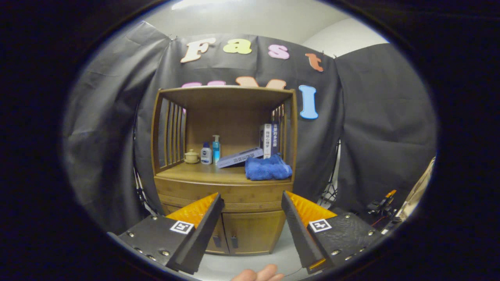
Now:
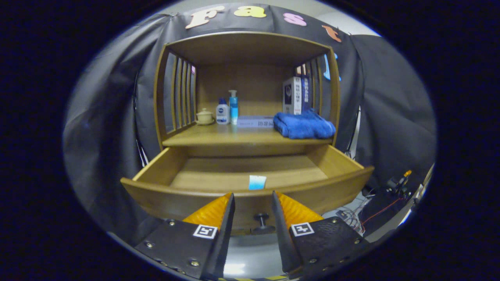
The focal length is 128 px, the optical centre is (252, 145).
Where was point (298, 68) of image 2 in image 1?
[274, 111]
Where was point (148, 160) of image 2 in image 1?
[142, 185]
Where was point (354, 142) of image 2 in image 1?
[336, 174]
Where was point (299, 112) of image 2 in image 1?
[268, 156]
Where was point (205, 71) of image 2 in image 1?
[194, 113]
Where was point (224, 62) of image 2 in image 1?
[210, 107]
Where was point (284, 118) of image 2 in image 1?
[250, 163]
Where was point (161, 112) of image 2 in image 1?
[156, 152]
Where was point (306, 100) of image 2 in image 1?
[274, 145]
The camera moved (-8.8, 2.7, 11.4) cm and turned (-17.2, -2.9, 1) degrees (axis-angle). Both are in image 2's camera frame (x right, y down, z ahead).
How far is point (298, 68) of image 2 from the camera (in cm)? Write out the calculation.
Match in image 1: (274, 111)
Lens distortion: too large to triangulate
Depth by eye ~ 55.1 cm
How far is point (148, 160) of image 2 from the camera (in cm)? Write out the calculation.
Match in image 1: (142, 185)
Lens distortion: too large to triangulate
Depth by eye ~ 64.7 cm
